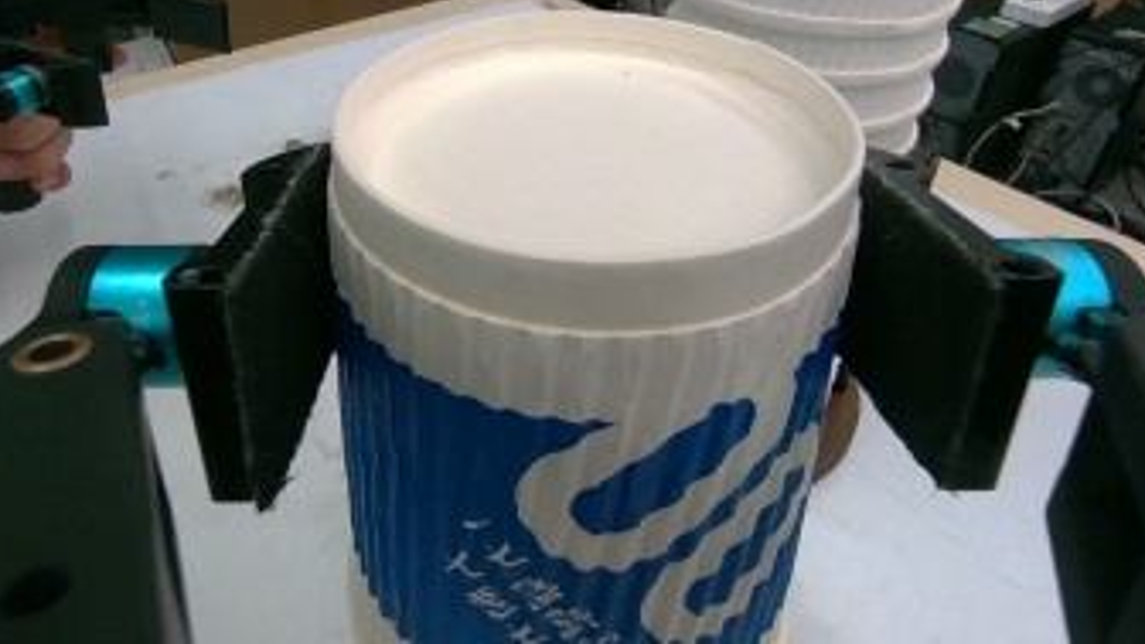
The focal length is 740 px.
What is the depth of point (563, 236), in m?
0.072
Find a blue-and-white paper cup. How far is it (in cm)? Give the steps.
Pixel: (594, 161)
Edges: (342, 327), (833, 327)
Apparent size = 833 - 342 = 491 px
Real size ~ 5.4 cm
Distance from the camera = focal length * real size / apparent size = 740 * 5.4 / 491 = 8.1 cm
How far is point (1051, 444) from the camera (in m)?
0.283
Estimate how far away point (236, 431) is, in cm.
7.6
